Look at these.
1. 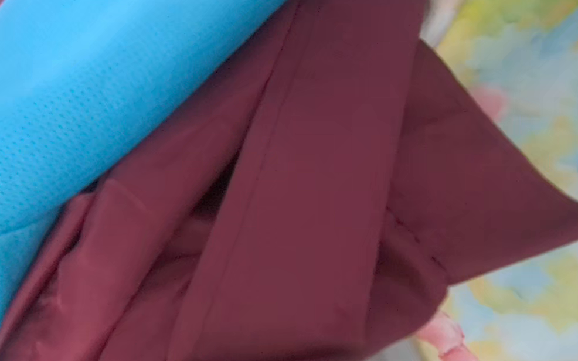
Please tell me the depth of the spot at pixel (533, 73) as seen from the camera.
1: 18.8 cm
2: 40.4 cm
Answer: 1
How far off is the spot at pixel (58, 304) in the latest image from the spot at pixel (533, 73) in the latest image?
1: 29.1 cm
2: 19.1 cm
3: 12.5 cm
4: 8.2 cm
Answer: 2
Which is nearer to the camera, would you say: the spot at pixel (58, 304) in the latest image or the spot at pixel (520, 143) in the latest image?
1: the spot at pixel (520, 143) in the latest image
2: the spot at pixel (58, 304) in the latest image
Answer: 2
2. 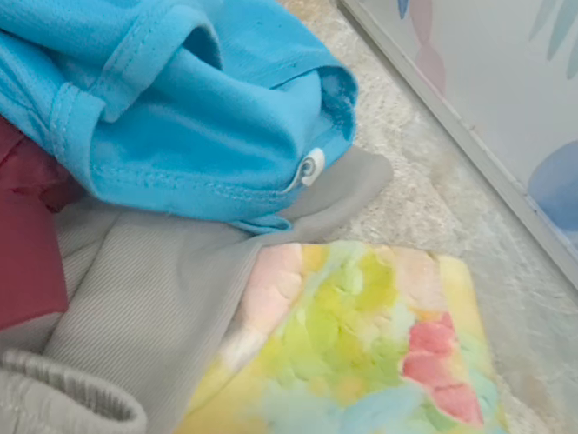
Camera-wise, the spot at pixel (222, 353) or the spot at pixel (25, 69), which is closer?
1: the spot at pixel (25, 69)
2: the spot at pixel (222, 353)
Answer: 1
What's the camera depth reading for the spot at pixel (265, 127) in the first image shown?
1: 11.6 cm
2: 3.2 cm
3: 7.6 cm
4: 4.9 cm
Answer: 1
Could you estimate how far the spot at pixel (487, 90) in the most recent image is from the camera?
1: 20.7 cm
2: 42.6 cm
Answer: 2
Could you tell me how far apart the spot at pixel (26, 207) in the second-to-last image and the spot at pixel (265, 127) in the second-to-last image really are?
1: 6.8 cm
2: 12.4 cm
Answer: 1
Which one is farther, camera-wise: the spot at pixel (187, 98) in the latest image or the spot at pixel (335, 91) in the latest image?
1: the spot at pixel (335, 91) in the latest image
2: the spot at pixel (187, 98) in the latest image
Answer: 1
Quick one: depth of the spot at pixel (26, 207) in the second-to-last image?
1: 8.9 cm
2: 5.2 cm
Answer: 1
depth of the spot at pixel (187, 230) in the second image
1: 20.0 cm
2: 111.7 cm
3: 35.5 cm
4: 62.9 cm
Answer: 1
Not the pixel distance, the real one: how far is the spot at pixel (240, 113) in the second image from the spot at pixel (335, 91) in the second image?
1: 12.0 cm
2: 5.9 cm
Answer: 1
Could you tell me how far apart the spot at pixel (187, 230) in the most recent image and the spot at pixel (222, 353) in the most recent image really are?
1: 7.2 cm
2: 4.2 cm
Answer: 2
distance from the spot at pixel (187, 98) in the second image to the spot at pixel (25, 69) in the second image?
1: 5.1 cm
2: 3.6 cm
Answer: 1
